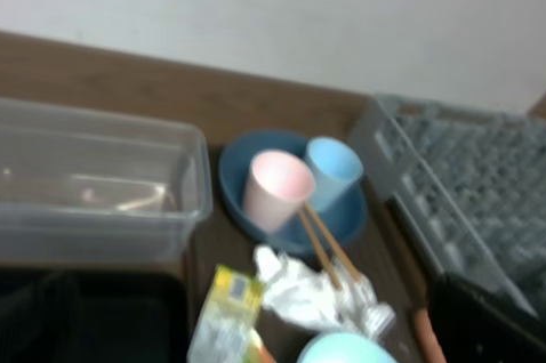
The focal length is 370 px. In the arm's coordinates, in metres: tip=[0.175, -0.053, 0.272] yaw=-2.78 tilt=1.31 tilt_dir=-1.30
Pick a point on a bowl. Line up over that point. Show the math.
Bowl: pixel (339, 348)
Where the gripper would land: below the picture
Gap right in the picture ≈ 0.171 m
Gap up in the picture ≈ 0.098 m
Picture right, in the arm's axes = (cos(yaw), sin(yaw)) = (cos(-2.78), sin(-2.78)) = (-0.935, -0.354)
Picture up, in the arm's axes = (-sin(yaw), cos(yaw)) = (0.354, -0.935)
Move = gap right · picture right + gap up · picture up = 0.171 · (-0.935, -0.354) + 0.098 · (0.354, -0.935) = (-0.125, -0.152) m
Target = tip + move = (0.175, -0.053) + (-0.125, -0.152) = (0.050, -0.205) m
Length of the move = √((-0.125)² + (-0.152)²) = 0.197 m
Already lined up (within 0.02 m)? 0.197 ≥ 0.02, so no
